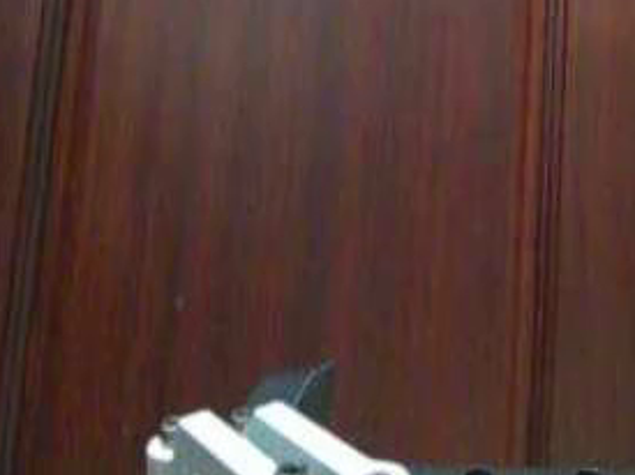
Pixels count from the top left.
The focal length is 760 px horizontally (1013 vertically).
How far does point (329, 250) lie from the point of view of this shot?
25.3 inches

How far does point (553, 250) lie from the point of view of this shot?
24.6 inches

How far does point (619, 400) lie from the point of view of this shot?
24.1 inches

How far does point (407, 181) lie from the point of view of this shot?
25.2 inches

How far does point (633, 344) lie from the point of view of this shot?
24.1 inches

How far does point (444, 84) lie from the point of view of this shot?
25.3 inches

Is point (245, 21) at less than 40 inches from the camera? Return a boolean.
true

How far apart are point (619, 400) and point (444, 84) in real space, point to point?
10.0 inches

